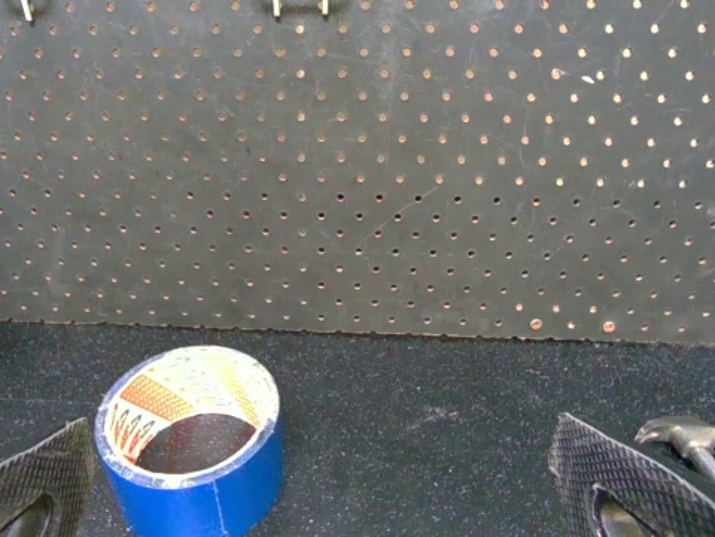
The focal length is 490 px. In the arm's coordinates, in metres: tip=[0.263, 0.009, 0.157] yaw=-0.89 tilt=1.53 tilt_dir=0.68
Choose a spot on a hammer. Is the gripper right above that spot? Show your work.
Hammer: at (696, 437)
Spot straight below the gripper: below the picture
Error right in the picture ~ 0.201 m
Error up in the picture ~ 0.116 m
Picture right, in the arm's axes = (cos(yaw), sin(yaw)) = (cos(-0.89), sin(-0.89)) = (0.629, -0.777)
Picture up, in the arm's axes = (-sin(yaw), cos(yaw)) = (0.777, 0.629)
Move = error right * picture right + error up * picture up = 0.201 * (0.629, -0.777) + 0.116 * (0.777, 0.629) = (0.217, -0.083) m
Target = tip + move = (0.263, 0.009) + (0.217, -0.083) = (0.480, -0.074) m
Distance to move = sqrt(0.217**2 + (-0.083)**2) = 0.232 m
Lined up (within 0.02 m)? 0.232 >= 0.02, so no
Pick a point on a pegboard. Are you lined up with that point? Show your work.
Pegboard: at (341, 178)
Spot straight below the gripper: below the picture
Error right in the picture ~ 0.007 m
Error up in the picture ~ 0.240 m
Picture right, in the arm's axes = (cos(yaw), sin(yaw)) = (cos(-0.89), sin(-0.89)) = (0.629, -0.777)
Picture up, in the arm's axes = (-sin(yaw), cos(yaw)) = (0.777, 0.629)
Move = error right * picture right + error up * picture up = 0.007 * (0.629, -0.777) + 0.240 * (0.777, 0.629) = (0.191, 0.146) m
Target = tip + move = (0.263, 0.009) + (0.191, 0.146) = (0.454, 0.155) m
Distance to move = sqrt(0.191**2 + 0.146**2) = 0.240 m
Lined up (within 0.02 m)? 0.240 >= 0.02, so no
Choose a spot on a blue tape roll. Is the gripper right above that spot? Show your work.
Blue tape roll: at (192, 439)
Spot straight below the gripper: below the picture
Error right in the picture ~ -0.079 m
Error up in the picture ~ 0.123 m
Picture right, in the arm's axes = (cos(yaw), sin(yaw)) = (cos(-0.89), sin(-0.89)) = (0.629, -0.777)
Picture up, in the arm's axes = (-sin(yaw), cos(yaw)) = (0.777, 0.629)
Move = error right * picture right + error up * picture up = -0.079 * (0.629, -0.777) + 0.123 * (0.777, 0.629) = (0.046, 0.139) m
Target = tip + move = (0.263, 0.009) + (0.046, 0.139) = (0.309, 0.148) m
Distance to move = sqrt(0.046**2 + 0.139**2) = 0.146 m
Lined up (within 0.02 m)? 0.146 >= 0.02, so no
